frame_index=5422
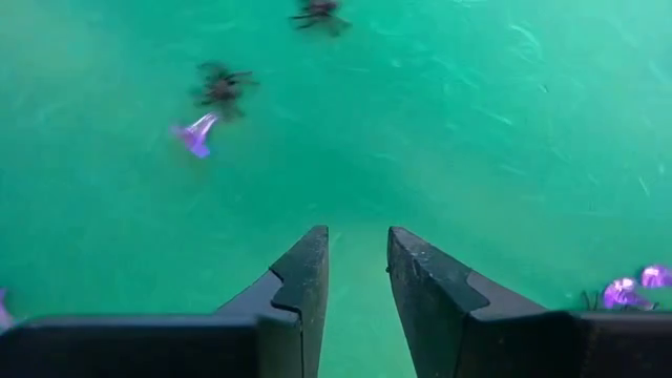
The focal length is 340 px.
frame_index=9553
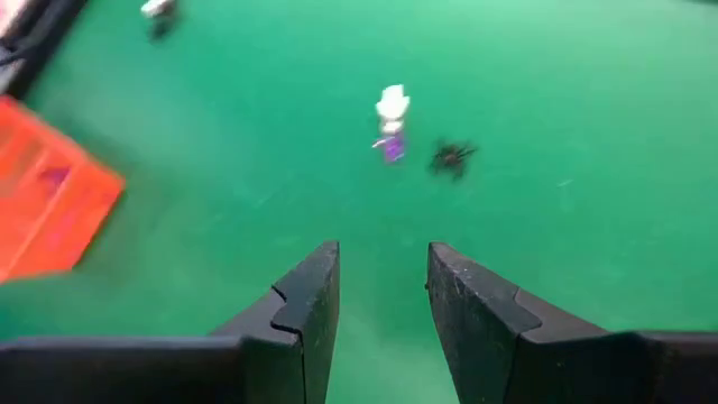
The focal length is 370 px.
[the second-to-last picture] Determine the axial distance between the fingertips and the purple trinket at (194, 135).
8.8 cm.
